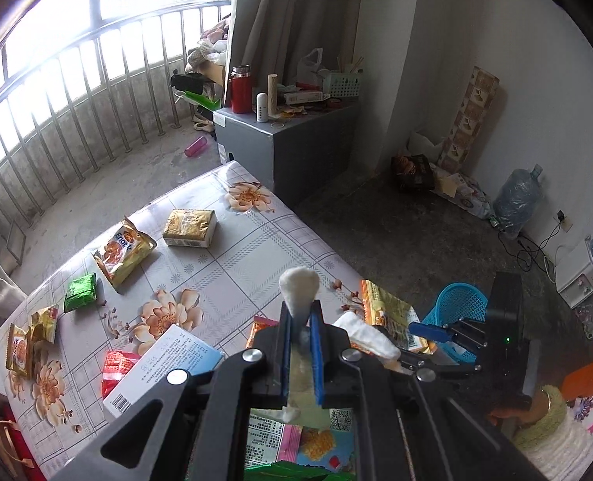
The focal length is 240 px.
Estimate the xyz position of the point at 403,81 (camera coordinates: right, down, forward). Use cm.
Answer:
(49.6, -74.8, 85.9)

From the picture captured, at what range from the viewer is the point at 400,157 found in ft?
3.925

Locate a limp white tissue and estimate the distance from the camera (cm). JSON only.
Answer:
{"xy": [299, 292], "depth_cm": 10.3}

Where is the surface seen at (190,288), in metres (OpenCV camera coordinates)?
(-0.140, 0.062, 0.291)

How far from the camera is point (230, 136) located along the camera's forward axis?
841 millimetres

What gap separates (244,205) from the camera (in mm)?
383

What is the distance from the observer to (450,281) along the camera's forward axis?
2.804ft

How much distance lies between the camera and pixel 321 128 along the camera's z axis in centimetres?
85.2

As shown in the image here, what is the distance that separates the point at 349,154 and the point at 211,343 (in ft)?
3.775

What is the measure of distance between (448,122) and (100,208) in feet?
7.276

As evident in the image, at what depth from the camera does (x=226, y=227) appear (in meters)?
0.355

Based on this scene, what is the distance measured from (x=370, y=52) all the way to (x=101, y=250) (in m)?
1.246

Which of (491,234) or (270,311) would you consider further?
(491,234)

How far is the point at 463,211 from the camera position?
114.2cm

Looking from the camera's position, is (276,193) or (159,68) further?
(159,68)

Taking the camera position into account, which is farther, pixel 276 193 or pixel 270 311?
pixel 276 193

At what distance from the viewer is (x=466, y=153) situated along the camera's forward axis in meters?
1.102

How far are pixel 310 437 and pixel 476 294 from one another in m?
0.695
